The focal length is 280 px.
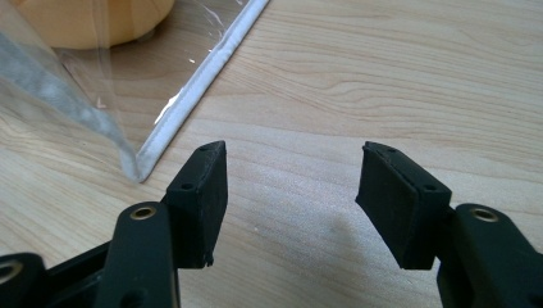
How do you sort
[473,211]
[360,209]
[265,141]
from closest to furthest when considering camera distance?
[473,211]
[360,209]
[265,141]

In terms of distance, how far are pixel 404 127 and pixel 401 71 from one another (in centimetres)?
4.2

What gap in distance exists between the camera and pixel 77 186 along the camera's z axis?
13.7cm

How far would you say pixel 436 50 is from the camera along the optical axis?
0.172 m

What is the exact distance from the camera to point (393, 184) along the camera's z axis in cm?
8.3

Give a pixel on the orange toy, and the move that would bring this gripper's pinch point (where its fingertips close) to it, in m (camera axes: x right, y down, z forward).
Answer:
(96, 22), offset (-0.101, -0.079, 0.034)

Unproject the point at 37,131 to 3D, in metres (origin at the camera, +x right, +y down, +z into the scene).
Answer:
(-0.131, -0.013, 0.156)

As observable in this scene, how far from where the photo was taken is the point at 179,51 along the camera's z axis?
0.597 ft

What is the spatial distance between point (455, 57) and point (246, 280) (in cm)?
17.4

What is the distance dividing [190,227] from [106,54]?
0.163 metres

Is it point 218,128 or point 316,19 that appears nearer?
point 218,128

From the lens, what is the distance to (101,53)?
0.181 m

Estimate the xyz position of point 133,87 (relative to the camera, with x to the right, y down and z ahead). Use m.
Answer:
(-0.083, -0.041, 0.169)

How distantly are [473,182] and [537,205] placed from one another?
1.01 inches

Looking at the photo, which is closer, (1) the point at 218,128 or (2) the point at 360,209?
(2) the point at 360,209

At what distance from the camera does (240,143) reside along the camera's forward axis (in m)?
0.145

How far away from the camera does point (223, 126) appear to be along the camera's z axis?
151 millimetres

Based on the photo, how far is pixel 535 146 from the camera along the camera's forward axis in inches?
5.33
